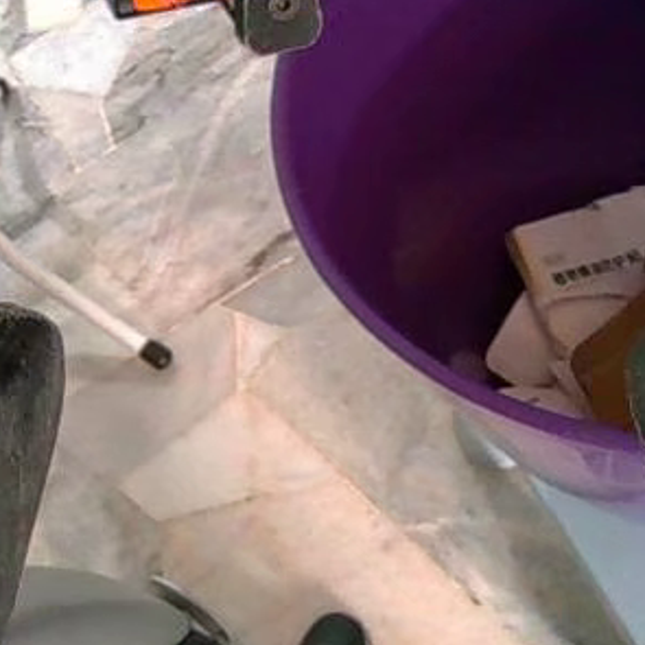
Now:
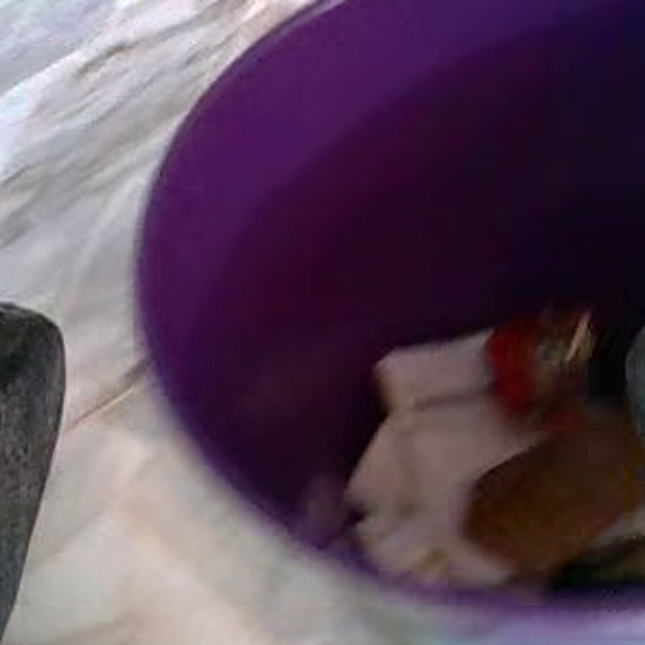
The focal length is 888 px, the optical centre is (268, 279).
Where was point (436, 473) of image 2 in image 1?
[577, 344]
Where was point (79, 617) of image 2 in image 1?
[208, 493]
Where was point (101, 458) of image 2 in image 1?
[225, 345]
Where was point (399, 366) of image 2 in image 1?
[534, 238]
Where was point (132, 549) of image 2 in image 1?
[257, 431]
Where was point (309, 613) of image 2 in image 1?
[434, 495]
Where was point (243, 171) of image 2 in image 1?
[381, 13]
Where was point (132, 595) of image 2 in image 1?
[258, 474]
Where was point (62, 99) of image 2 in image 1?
out of view
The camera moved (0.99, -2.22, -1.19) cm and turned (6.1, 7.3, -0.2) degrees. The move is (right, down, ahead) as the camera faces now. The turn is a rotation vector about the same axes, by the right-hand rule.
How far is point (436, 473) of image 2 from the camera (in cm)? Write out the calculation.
Same point in image 1: (577, 344)
Lens distortion: small
Corrected for the turn = (577, 344) rotated by (-6.1, -7.3, 0.2) degrees = (458, 437)
Disparity in y = 437 - 473 = -36 px
Pixels from centre = 437 - 279 = 158 px
Depth = (focal length · move down - pixels from centre · move ahead) / disparity = (888 · (-2.22) - 158 · (-1.19)) / (-36) = (-1971.36 - (-188.02)) / (-36) = -1783.34 / (-36) = 49.5 cm
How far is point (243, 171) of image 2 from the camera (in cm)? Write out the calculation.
Same point in image 1: (381, 13)
Lens distortion: small
Corrected for the turn = (381, 13) rotated by (-6.1, -7.3, 0.2) degrees = (266, 115)
Disparity in y = 115 - 171 = -56 px
Pixels from centre = 115 - 279 = -164 px
Depth = (focal length · move down - pixels from centre · move ahead) / disparity = (888 · (-2.22) - (-164) · (-1.19)) / (-56) = (-1971.36 - 195.16) / (-56) = -2166.52 / (-56) = 38.7 cm
